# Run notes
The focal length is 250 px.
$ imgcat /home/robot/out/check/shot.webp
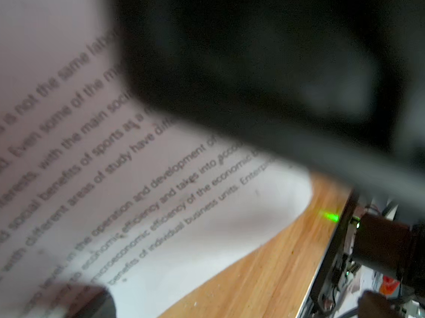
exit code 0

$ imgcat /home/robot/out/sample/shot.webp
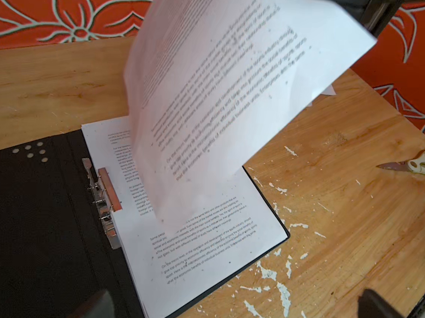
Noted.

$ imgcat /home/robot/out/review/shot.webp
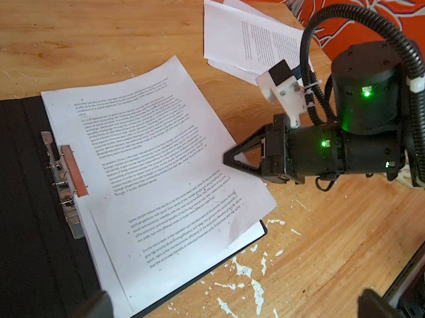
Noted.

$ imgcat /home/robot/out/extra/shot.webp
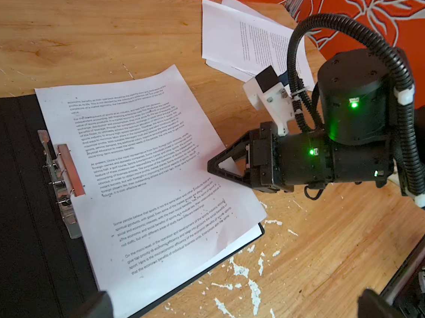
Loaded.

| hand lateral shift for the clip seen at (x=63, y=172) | Left by 203 mm. |
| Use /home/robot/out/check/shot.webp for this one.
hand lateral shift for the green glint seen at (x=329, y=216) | Right by 106 mm. |
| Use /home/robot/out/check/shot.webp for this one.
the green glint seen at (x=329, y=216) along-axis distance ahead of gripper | 154 mm. |
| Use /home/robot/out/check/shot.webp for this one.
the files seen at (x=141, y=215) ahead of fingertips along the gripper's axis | 20 mm. |
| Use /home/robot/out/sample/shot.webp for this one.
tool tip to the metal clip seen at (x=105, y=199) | 308 mm. |
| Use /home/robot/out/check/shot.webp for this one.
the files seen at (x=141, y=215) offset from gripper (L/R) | Left by 36 mm. |
